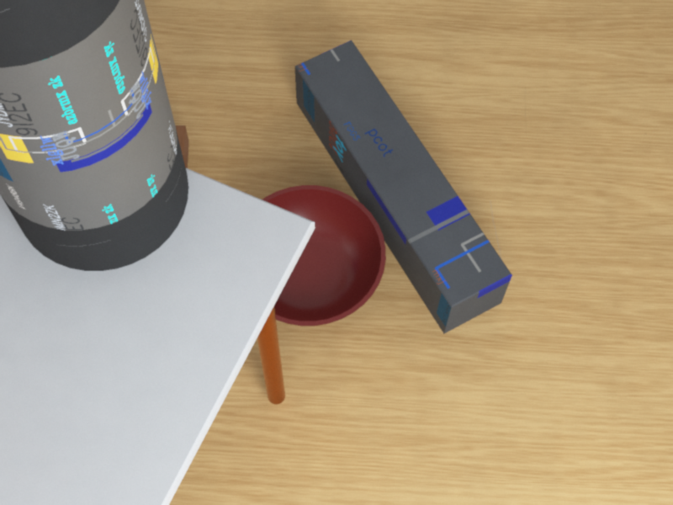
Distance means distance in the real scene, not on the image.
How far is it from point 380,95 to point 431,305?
0.140 metres

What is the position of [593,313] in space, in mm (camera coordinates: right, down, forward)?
(163, 39, 671)

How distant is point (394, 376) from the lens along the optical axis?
653mm

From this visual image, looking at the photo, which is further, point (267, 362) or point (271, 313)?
point (267, 362)

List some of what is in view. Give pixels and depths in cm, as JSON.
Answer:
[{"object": "box", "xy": [400, 187], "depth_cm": 65.6}]

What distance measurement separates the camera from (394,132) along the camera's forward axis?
673 mm

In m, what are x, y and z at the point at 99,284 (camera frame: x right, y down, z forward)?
(-0.100, 0.014, 0.449)

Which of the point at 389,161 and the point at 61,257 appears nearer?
the point at 61,257

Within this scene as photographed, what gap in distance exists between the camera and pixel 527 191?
0.708m

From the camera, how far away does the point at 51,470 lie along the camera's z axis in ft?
1.364

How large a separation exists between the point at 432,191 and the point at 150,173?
280mm

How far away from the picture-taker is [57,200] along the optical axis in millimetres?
393

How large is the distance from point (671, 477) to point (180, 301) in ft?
1.115

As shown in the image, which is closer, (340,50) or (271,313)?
(271,313)

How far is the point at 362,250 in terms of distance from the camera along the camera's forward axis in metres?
0.675

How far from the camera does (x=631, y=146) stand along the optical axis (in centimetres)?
72.3

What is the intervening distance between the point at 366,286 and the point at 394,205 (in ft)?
0.175

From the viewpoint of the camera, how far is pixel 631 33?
762 millimetres
